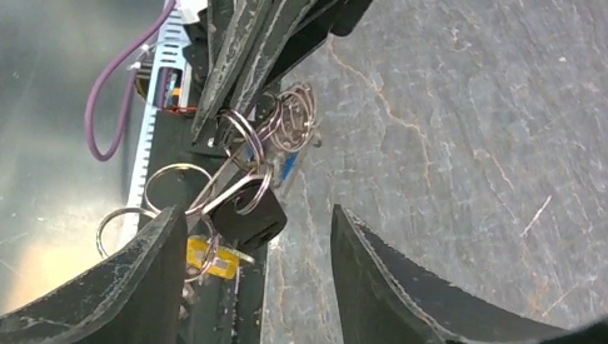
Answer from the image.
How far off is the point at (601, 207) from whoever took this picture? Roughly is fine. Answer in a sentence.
The point at (601, 207) appears at a camera distance of 67 centimetres.

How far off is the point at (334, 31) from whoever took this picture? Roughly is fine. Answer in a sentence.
The point at (334, 31) appears at a camera distance of 22 centimetres.

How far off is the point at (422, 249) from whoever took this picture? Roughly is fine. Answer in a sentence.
The point at (422, 249) appears at a camera distance of 62 centimetres.

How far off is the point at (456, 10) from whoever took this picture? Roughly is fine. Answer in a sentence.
The point at (456, 10) appears at a camera distance of 74 centimetres.

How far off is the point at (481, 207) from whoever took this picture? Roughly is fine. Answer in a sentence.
The point at (481, 207) appears at a camera distance of 65 centimetres.

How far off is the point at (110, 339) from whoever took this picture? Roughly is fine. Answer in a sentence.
The point at (110, 339) appears at a camera distance of 7 centimetres.

